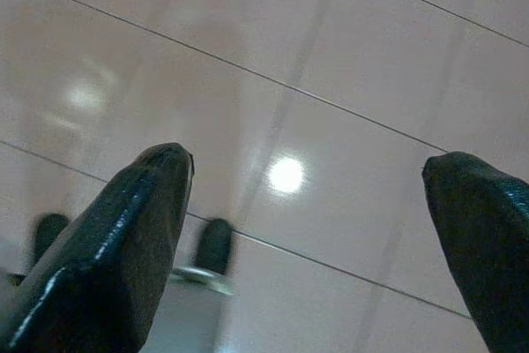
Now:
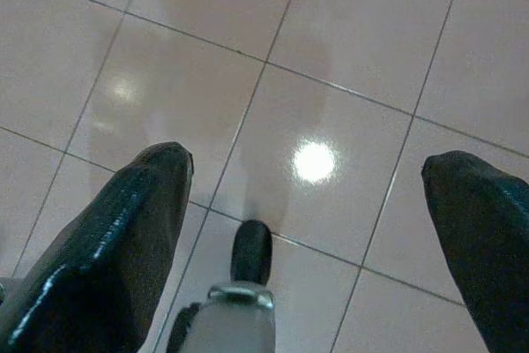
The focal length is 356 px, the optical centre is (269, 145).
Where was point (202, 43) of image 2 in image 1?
[219, 62]
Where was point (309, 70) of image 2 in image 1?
[322, 92]
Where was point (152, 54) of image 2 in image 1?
[168, 70]
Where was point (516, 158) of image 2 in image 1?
hidden
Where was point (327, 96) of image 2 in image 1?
[340, 118]
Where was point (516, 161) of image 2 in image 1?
hidden
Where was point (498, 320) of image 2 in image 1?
on the gripper
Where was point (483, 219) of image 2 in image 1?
on the gripper
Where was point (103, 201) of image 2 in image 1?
on the gripper
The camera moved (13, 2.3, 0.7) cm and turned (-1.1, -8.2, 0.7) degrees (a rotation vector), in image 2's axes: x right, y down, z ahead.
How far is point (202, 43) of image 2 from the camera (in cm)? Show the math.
Match in image 1: (219, 62)
Lens distortion: small
With the camera's turn undone = (219, 62) rotated by (1.1, 8.2, -0.7) degrees = (269, 56)
Parallax in x = 269 - 202 = 67 px
Pixels from centre = 269 - 269 = 0 px
Depth = (focal length * move right - pixels from centre * move ahead) / parallax = (356 * 13 - 0 * 0.7) / 67 = (4628 - 0) / 67 = 4628 / 67 = 69.1 cm
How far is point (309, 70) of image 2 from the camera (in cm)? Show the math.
Match in image 1: (322, 92)
Lens distortion: small
With the camera's turn undone = (322, 92) rotated by (1.1, 8.2, -0.7) degrees = (375, 82)
Parallax in x = 375 - 309 = 66 px
Pixels from centre = 375 - 269 = 106 px
Depth = (focal length * move right - pixels from centre * move ahead) / parallax = (356 * 13 - 106 * 0.7) / 66 = (4628 - 74.2) / 66 = 4553.8 / 66 = 69.0 cm
